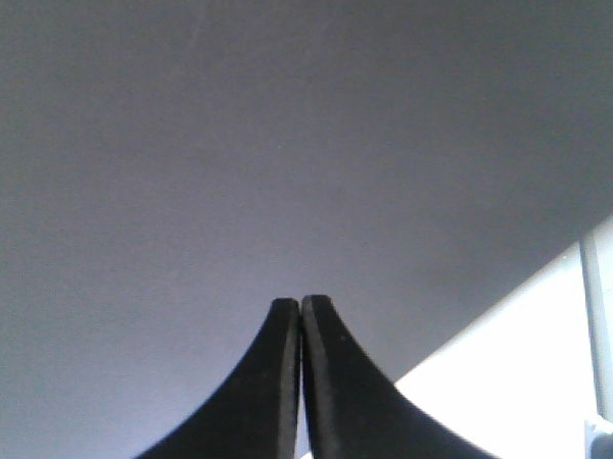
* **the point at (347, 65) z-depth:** 23.6 centimeters.
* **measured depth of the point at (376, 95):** 25.3 centimeters.
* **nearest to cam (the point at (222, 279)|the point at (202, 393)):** The point at (222, 279).
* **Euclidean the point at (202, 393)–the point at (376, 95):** 32.7 centimeters.
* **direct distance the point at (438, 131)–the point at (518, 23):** 6.6 centimeters.
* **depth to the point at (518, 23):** 23.3 centimeters.
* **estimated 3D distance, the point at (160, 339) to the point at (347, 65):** 25.5 centimeters.
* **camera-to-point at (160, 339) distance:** 38.5 centimeters.
